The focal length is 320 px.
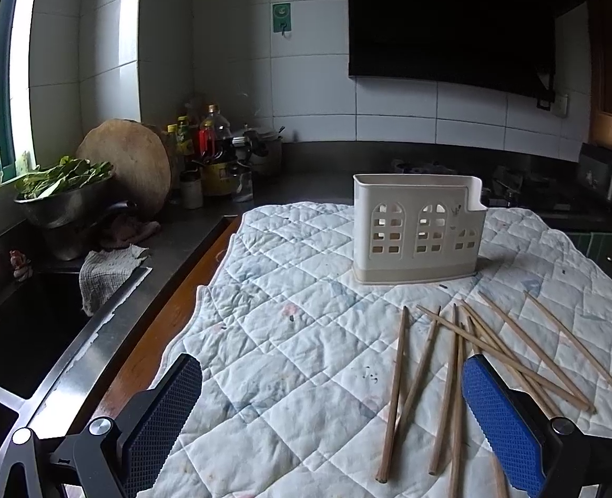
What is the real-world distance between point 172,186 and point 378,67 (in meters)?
0.820

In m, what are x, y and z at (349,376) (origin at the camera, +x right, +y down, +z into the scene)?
(0.041, 0.121, 0.292)

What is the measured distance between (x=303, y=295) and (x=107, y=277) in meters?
0.410

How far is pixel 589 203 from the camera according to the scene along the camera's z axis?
0.852 meters

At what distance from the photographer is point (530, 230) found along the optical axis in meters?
0.590

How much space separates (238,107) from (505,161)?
1123 mm

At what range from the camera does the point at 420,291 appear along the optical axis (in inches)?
16.29

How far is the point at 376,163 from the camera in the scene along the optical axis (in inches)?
48.19

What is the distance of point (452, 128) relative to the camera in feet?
3.789

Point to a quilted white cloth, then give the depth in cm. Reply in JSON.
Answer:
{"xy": [287, 399], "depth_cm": 27.1}

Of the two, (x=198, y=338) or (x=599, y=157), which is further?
(x=599, y=157)

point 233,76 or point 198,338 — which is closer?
point 198,338

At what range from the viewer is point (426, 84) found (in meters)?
1.090

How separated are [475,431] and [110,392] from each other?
0.368 m

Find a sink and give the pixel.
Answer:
[13, 335]

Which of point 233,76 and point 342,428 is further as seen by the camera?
point 233,76

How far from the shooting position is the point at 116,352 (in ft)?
1.178

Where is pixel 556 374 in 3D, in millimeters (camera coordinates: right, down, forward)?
(260, 129, 246)

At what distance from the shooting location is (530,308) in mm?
355

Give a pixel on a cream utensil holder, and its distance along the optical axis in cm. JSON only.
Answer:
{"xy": [416, 228], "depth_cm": 40.5}
